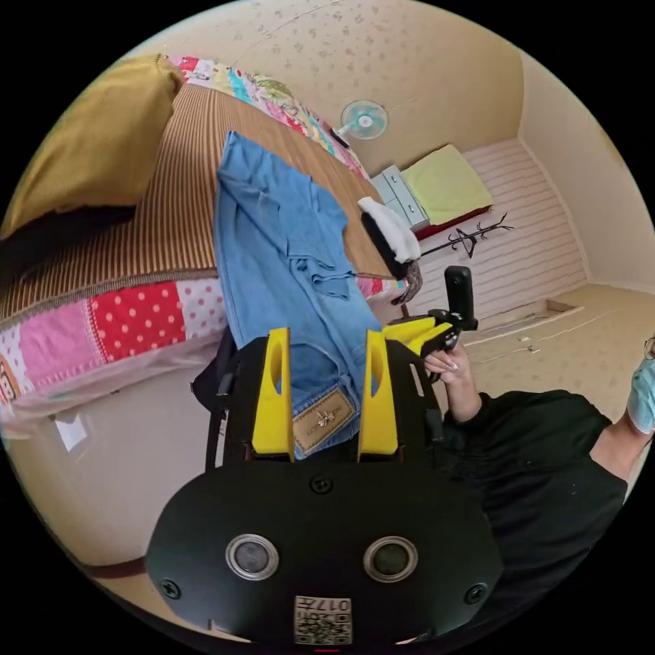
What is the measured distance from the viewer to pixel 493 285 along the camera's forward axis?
5.882 ft

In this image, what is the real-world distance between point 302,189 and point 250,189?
19.8 cm

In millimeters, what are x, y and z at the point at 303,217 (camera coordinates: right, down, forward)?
(-66, -267, 388)

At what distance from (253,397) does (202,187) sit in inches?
13.79

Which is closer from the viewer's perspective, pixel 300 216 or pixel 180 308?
pixel 180 308

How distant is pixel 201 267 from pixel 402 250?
0.78 meters

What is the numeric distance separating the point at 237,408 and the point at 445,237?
2615 mm

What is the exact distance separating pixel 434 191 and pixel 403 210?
45.7 cm

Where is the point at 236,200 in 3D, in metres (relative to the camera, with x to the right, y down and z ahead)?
(-0.164, -0.230, 0.256)

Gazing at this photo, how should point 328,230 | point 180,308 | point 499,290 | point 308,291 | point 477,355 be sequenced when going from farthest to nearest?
point 499,290 > point 477,355 > point 328,230 > point 308,291 > point 180,308

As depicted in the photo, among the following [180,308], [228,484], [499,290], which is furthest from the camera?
[499,290]

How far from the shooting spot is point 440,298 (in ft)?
7.38

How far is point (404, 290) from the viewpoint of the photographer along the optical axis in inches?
39.40

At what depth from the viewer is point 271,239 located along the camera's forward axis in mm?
291

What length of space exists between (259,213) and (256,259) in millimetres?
105

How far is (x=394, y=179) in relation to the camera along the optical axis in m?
1.70

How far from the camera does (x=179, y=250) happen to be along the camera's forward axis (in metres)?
0.18

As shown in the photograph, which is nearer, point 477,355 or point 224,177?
point 224,177

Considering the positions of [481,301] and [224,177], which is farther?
[481,301]

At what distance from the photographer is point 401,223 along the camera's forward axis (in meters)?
0.79

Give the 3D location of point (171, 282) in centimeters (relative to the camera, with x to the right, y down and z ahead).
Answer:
(-18.9, -6.1, 17.3)

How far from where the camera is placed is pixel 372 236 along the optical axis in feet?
2.42

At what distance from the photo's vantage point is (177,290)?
0.593 feet
